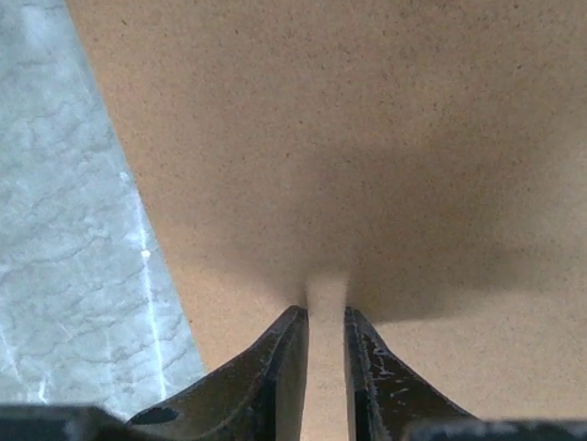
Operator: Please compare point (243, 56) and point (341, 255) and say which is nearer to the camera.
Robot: Point (243, 56), it seems.
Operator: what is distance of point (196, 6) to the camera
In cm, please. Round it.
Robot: Depth: 12 centimetres.
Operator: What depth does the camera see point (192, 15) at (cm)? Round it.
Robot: Depth: 12 centimetres.
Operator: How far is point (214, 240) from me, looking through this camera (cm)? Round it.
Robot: Depth: 15 centimetres.
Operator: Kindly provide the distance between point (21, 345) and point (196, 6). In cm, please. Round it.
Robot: Looks like 13 centimetres.
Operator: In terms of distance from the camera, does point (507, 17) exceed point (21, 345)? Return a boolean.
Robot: False
